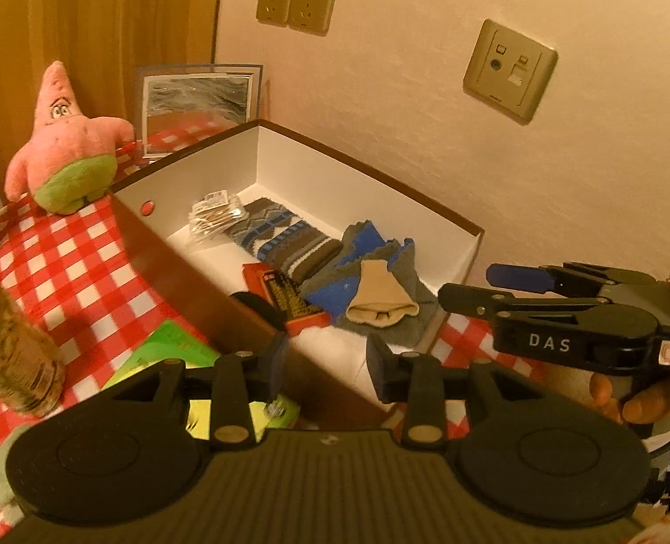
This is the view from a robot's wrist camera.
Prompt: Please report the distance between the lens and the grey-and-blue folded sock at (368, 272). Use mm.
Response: Somewhere near 373mm.

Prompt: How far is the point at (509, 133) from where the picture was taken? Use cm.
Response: About 29cm from the camera.

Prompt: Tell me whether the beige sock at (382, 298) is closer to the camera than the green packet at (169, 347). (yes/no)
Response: no

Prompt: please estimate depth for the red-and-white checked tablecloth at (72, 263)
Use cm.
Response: 33cm from the camera.

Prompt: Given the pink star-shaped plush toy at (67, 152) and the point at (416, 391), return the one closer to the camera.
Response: The point at (416, 391), I think.

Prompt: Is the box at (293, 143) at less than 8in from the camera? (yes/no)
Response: no

